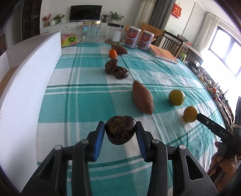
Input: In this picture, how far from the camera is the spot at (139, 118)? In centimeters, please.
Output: 19.0 centimeters
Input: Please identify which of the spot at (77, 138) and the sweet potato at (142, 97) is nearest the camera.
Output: The spot at (77, 138)
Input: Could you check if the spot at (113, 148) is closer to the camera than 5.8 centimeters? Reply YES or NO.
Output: NO
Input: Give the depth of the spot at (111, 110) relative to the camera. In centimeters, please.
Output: 18.5 centimeters
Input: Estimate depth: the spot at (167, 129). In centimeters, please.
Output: 18.6 centimeters
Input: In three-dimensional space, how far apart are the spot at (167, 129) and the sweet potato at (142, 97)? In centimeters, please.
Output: 9.6 centimeters
